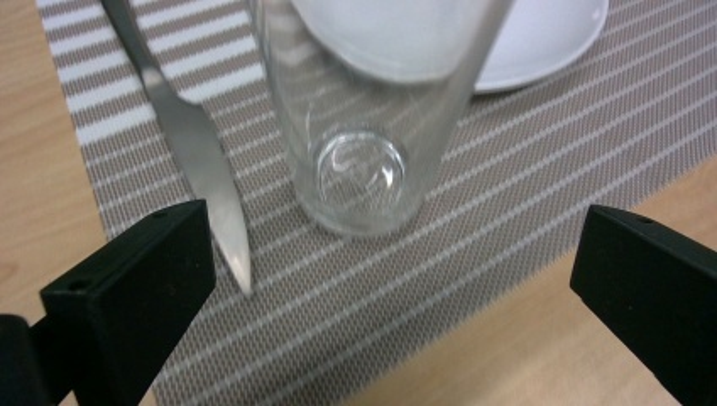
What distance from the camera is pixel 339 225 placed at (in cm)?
15.6

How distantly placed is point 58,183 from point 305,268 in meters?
0.118

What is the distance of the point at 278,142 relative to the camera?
174 millimetres

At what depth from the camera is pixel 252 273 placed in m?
0.145

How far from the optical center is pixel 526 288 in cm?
14.6

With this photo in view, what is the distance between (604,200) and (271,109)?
0.163 metres

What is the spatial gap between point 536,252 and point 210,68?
0.603 feet

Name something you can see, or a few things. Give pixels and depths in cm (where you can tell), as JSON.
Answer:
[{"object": "striped placemat", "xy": [543, 161], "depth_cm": 17.4}, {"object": "clear glass", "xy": [364, 127]}]

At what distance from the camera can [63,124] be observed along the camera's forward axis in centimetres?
17.7

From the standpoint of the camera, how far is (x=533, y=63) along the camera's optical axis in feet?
0.614

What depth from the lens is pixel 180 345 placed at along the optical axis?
5.21 inches

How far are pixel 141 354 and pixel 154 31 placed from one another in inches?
8.09

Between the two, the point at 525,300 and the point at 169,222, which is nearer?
the point at 169,222

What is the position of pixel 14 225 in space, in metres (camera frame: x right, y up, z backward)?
(-0.144, -0.009, -0.152)

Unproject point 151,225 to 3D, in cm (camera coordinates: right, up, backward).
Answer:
(-4.2, -0.5, -7.4)

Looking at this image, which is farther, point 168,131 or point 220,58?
point 220,58

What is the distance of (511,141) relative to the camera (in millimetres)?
179

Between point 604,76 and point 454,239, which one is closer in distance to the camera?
point 454,239
